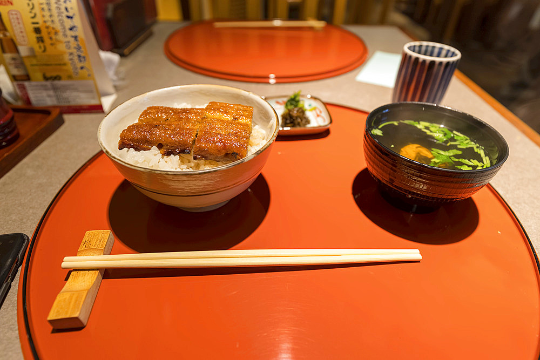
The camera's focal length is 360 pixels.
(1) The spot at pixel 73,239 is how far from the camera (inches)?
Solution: 10.9 inches
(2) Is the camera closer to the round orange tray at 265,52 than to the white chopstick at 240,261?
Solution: nope
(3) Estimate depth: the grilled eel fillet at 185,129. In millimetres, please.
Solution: 287 millimetres
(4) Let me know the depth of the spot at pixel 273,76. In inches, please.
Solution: 21.8 inches
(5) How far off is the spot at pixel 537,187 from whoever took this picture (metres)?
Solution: 0.364 metres
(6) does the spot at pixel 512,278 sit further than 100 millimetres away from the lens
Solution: yep
